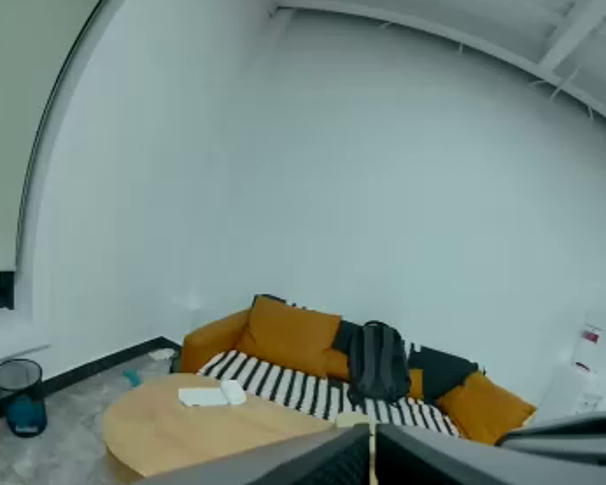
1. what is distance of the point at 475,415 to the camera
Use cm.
About 93.9 centimeters
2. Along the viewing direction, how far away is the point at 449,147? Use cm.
About 149.8 centimeters
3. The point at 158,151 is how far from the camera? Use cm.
About 149.2 centimeters
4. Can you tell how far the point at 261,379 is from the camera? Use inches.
About 45.0 inches
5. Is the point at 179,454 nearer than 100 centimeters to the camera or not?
Yes
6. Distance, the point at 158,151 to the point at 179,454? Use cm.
About 149.1 centimeters
